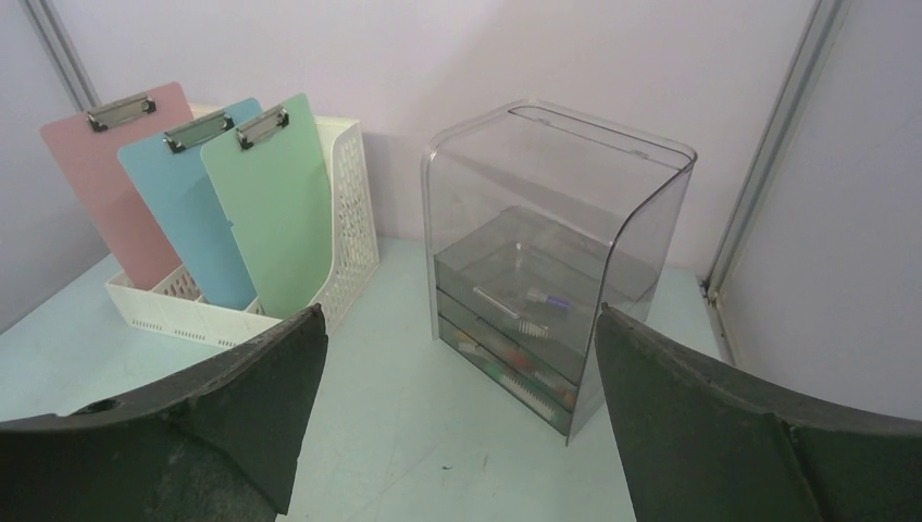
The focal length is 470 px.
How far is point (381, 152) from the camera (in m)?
0.842
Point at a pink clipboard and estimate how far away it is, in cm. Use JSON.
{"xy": [85, 138], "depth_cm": 63.2}
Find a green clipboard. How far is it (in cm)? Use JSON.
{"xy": [263, 158], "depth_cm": 61.8}
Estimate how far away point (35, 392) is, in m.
0.643
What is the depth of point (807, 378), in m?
0.557
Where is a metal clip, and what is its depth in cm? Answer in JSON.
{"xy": [123, 111], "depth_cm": 67.0}
